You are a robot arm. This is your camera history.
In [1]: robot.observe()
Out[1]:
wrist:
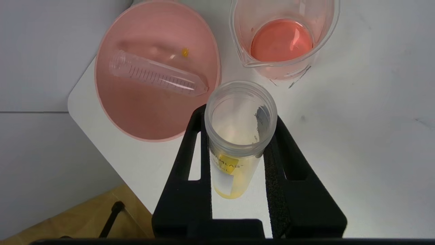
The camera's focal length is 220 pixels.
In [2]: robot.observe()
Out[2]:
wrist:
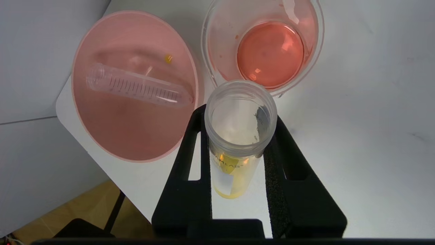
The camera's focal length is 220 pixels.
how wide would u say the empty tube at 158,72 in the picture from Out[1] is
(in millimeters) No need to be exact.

About 28 mm, judging by the image.

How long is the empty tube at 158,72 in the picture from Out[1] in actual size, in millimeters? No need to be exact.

119 mm end to end.

